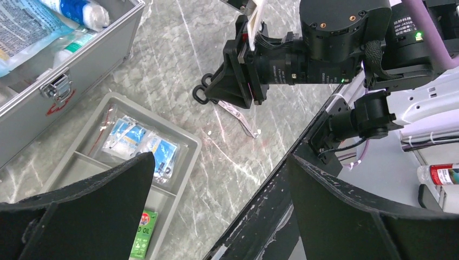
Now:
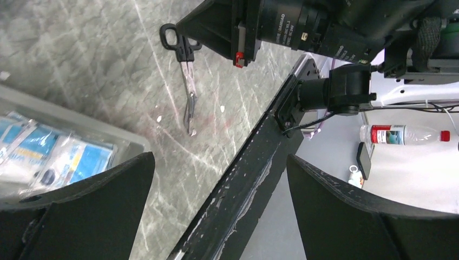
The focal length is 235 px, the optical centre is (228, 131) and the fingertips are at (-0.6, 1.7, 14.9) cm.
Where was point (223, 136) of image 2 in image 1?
[260, 153]
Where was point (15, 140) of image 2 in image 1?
[124, 131]
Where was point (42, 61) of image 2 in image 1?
[142, 90]
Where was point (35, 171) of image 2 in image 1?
[131, 152]
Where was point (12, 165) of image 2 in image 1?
[120, 146]
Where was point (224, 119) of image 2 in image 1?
[261, 140]
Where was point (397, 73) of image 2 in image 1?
[373, 85]
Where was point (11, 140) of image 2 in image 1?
[122, 130]
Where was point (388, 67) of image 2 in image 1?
[368, 82]
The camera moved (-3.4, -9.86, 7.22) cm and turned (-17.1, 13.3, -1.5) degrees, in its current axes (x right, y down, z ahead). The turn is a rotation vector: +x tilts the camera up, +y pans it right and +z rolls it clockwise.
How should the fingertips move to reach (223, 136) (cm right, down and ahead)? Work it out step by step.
Match in image 1: (260, 153)
Lens distortion: small
With the camera's turn undone = (260, 153) rotated by (17.1, -13.3, 1.5) degrees = (205, 82)
Parallax in y = 82 − 136 = -54 px
Pixels from centre = 82 − 131 = -49 px
Depth = (focal length × move down − pixels from centre × move ahead) ÷ parallax = (235 × (-9.86) − (-49) × 7.22) ÷ (-54) = (-2317.1 − (-353.78)) ÷ (-54) = -1963.32 ÷ (-54) = 36.4 cm
Right of the camera = (x − centre x) × depth ÷ focal length = (223 − 228) × 36.4 ÷ 235 = -0.8 cm
Down from the camera = (y − centre y) × depth ÷ focal length = (136 − 131) × 36.4 ÷ 235 = 0.8 cm
Offset = (right, down, depth) − fingertips = (-0.8, 0.8, 36.4) − (-0.6, 1.7, 14.9) = (-0.2, -0.9, 21.5) cm
Is that point where the fingertips would close? no
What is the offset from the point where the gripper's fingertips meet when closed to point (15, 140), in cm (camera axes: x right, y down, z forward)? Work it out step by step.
Match in image 1: (124, 131)
Lens distortion: small
With the camera's turn undone = (124, 131) rotated by (17.1, -13.3, 1.5) degrees = (42, 48)
Parallax in y = 48 − 140 = -92 px
Pixels from centre = 48 − 131 = -83 px
Depth = (focal length × move down − pixels from centre × move ahead) ÷ parallax = (235 × (-9.86) − (-83) × 7.22) ÷ (-92) = (-2317.1 − (-599.26)) ÷ (-92) = -1717.84 ÷ (-92) = 18.7 cm
Right of the camera ≈ -17.2 cm
Down from the camera ≈ 0.7 cm
Offset = (right, down, depth) − fingertips = (-17.2, 0.7, 18.7) − (-0.6, 1.7, 14.9) = (-16.6, -1.0, 3.8) cm
Is that point where the fingertips would close? no
